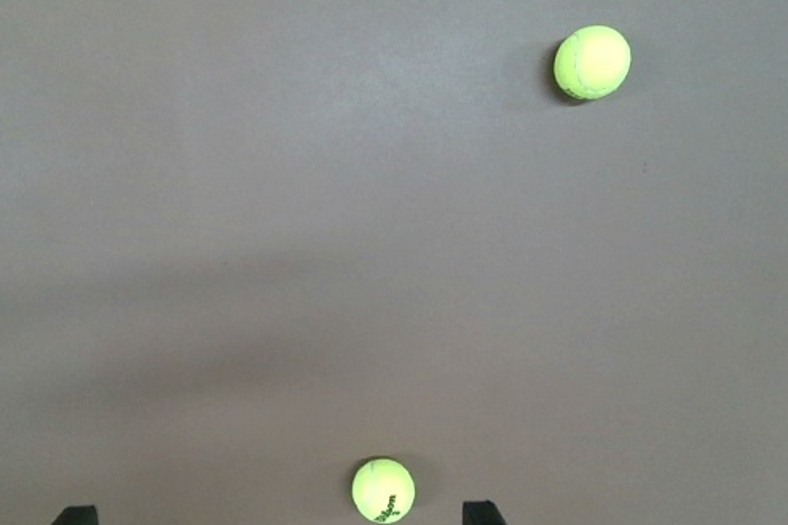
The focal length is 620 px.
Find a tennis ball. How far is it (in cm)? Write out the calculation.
Location: (594, 55)
Opposite edges: (567, 38), (616, 86)
Apparent size = sqrt((616 - 567)^2 + (86 - 38)^2) = 69 px
Actual size: about 6.4 cm
Distance = focal length * actual size / apparent size = 620 * 6.4 / 69 = 57.5 cm
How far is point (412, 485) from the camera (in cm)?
67.1
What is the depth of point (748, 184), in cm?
63.4
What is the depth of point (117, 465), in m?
0.71
